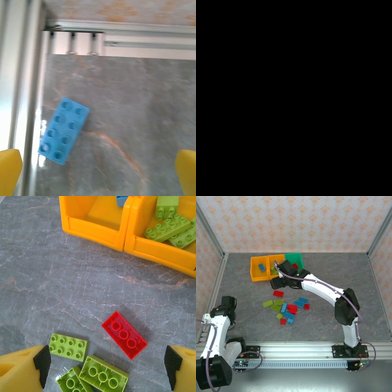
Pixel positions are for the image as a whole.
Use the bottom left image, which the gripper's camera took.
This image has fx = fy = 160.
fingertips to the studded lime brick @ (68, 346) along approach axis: 12.1 centimetres
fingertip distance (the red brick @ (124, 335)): 13.9 centimetres
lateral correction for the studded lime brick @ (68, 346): Left 6.0 centimetres
